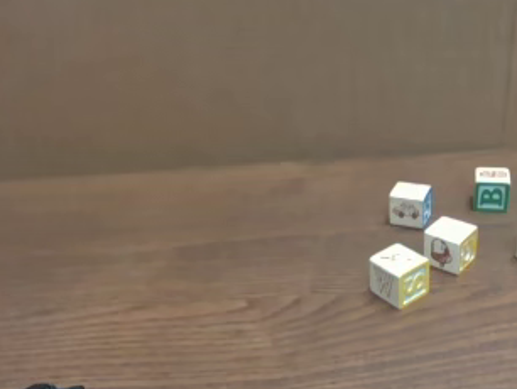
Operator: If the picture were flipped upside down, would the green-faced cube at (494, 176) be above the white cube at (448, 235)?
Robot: No
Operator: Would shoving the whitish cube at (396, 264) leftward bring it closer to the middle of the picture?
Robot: Yes
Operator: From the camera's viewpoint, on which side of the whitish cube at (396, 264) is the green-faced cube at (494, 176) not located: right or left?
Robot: Left
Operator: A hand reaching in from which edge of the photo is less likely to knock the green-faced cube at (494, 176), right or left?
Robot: Left
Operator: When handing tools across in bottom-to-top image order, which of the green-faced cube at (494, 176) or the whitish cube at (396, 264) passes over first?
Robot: The whitish cube
